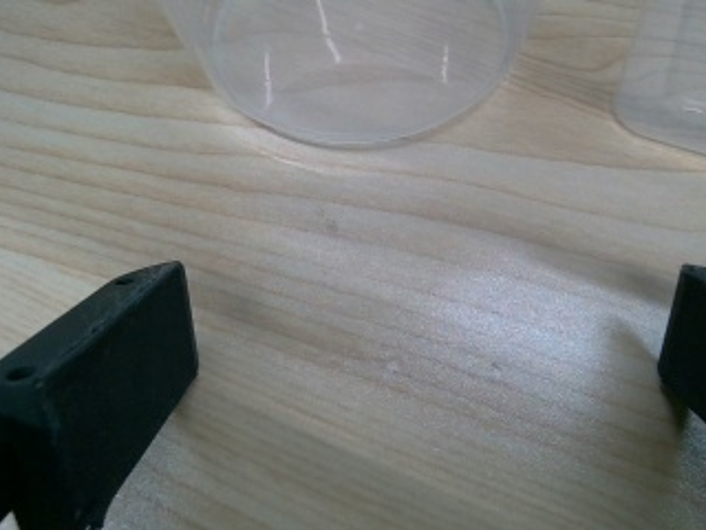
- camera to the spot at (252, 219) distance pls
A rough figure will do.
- 0.11 metres
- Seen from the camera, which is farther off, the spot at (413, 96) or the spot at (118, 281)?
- the spot at (413, 96)
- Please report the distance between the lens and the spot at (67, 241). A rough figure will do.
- 0.11 metres
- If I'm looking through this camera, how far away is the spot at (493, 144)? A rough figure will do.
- 0.12 metres
